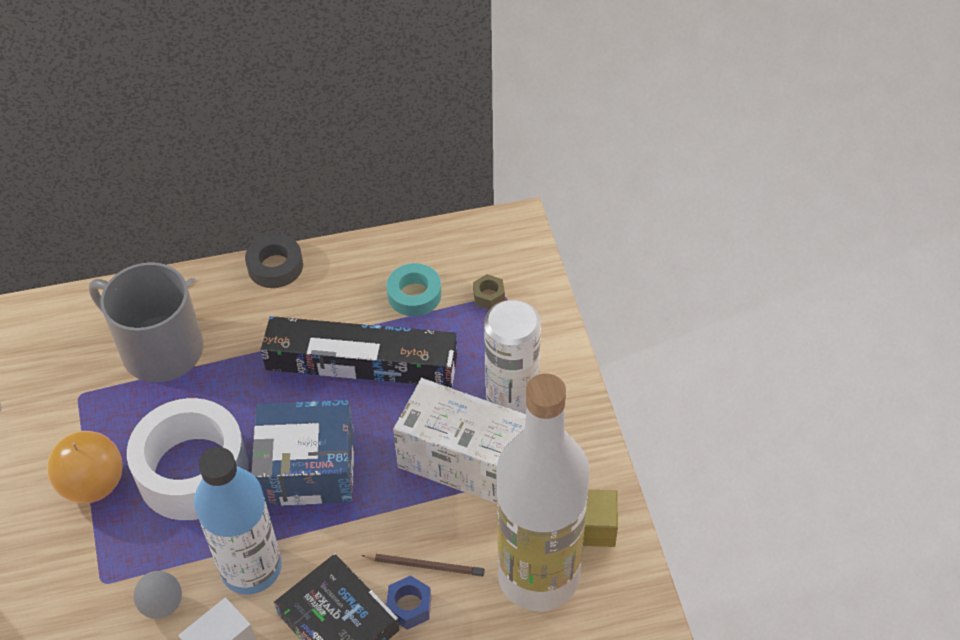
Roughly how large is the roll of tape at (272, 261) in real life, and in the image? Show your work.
Actual size ≈ 6.2 cm
Edges: (245, 261), (302, 261)
Apparent size = 302 - 245 = 57 px
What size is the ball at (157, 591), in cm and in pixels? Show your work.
Actual size ≈ 4.1 cm
Edges: (157, 571), (157, 618)
Apparent size = 618 - 571 = 47 px
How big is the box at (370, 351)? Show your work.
Actual size ≈ 19.8 cm
Edges: (262, 342), (455, 359)
Apparent size = sqrt((455 - 262)^2 + (359 - 342)^2) = 194 px
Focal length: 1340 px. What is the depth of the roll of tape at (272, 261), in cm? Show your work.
Distance from the camera = focal length * actual size / apparent size = 1340 * 6.2 / 57 = 145.8 cm
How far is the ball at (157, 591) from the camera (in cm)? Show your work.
Distance from the camera = focal length * actual size / apparent size = 1340 * 4.1 / 47 = 116.9 cm
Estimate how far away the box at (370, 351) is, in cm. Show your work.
Distance from the camera = focal length * actual size / apparent size = 1340 * 19.8 / 194 = 136.8 cm
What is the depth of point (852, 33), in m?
2.96
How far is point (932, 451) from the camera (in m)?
2.30
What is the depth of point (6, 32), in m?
1.54
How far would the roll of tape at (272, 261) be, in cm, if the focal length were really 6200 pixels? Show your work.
Distance from the camera = focal length * actual size / apparent size = 6200 * 6.2 / 57 = 674.4 cm
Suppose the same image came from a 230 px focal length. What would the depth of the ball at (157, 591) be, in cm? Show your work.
Distance from the camera = focal length * actual size / apparent size = 230 * 4.1 / 47 = 20.1 cm
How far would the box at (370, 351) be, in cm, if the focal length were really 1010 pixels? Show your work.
Distance from the camera = focal length * actual size / apparent size = 1010 * 19.8 / 194 = 103.1 cm
